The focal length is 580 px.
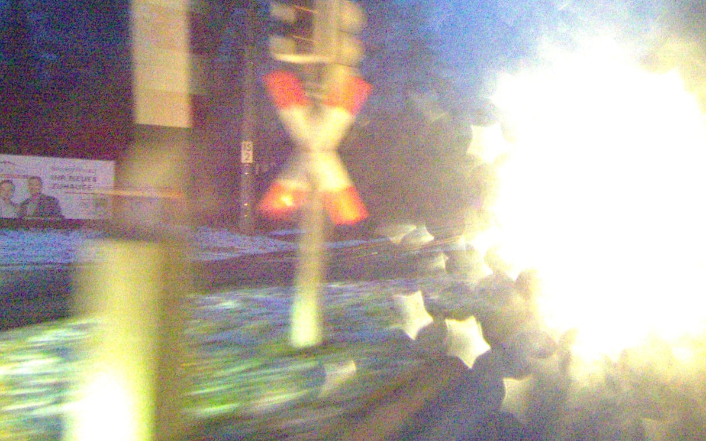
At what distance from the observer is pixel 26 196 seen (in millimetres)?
16351

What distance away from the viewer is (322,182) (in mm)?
4979

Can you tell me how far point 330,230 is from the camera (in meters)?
22.5

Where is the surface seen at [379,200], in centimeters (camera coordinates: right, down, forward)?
(23, -17, 498)

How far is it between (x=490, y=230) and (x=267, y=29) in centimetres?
1852

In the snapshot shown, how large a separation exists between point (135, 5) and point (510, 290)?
651 centimetres

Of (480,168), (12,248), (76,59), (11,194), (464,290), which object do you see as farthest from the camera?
(480,168)

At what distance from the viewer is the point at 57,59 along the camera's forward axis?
23016 millimetres

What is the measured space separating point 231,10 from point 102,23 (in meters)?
0.61

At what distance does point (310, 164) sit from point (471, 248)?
13.1 m

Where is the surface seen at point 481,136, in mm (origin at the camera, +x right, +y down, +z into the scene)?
(9635, -6028, 42561)

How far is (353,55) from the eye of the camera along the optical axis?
491cm

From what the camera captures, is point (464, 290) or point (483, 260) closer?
point (464, 290)

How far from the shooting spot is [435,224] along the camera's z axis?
29811mm

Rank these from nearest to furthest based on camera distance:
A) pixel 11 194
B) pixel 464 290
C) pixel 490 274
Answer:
pixel 464 290, pixel 490 274, pixel 11 194

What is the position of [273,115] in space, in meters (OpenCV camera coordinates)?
(-0.66, -0.85, 4.92)

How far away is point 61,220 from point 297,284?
11012 millimetres

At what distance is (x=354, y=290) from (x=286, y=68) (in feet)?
12.3

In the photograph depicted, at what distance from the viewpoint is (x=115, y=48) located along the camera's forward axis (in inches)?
113

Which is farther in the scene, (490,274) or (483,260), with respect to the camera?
(483,260)

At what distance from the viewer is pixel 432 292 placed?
307 inches

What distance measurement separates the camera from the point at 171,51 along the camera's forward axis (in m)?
2.97

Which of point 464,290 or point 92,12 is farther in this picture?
point 464,290
